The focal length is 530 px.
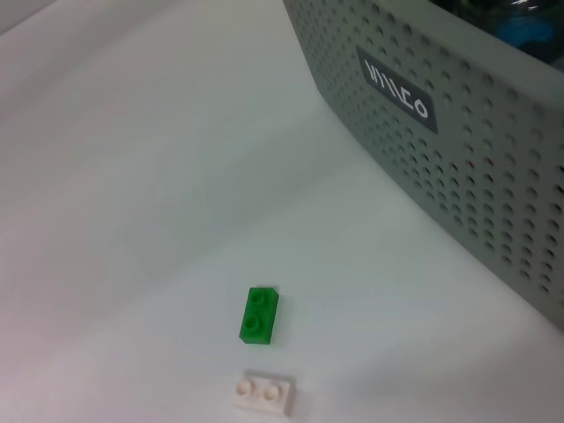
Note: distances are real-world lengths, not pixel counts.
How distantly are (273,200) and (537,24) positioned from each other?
8.00 inches

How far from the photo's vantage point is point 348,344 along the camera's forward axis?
0.285 metres

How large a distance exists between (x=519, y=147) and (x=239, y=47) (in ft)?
1.114

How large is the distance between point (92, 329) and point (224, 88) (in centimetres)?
21.6

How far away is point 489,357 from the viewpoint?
259 millimetres

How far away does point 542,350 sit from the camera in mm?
252

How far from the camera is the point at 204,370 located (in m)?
0.305

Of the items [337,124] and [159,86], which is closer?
[337,124]

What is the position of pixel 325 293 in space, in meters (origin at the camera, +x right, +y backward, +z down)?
(0.022, -0.306, 0.046)

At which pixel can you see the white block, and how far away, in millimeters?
(263, 394), 275 millimeters

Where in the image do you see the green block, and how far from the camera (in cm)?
[259, 315], 30.3 cm

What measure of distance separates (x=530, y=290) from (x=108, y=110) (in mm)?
381

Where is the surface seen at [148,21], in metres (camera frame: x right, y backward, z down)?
(-0.141, -0.546, -0.196)

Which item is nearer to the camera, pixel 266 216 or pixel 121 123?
pixel 266 216

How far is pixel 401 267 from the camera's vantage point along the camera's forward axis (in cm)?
30.0

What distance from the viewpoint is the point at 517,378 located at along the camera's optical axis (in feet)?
0.818

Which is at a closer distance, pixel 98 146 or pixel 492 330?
pixel 492 330

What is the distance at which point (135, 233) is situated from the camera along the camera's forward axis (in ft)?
1.263

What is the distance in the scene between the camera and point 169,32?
52.1 centimetres
